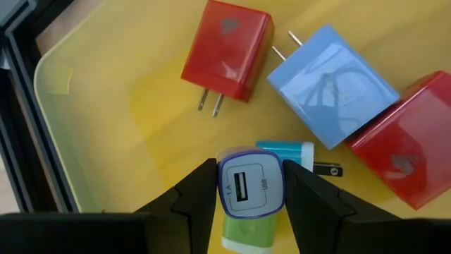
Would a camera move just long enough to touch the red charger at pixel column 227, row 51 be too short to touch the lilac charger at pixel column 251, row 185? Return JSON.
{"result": "no"}
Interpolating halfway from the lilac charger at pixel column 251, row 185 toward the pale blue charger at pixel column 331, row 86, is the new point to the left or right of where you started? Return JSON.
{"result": "right"}
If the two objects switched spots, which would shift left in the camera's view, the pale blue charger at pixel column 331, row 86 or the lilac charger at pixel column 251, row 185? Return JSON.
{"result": "the pale blue charger"}
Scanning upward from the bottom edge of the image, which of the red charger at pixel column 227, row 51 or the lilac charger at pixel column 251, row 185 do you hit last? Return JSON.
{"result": "the red charger"}
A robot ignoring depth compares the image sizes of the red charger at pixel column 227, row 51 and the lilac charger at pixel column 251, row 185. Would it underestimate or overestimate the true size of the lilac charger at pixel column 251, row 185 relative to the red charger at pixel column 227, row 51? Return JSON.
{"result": "overestimate"}
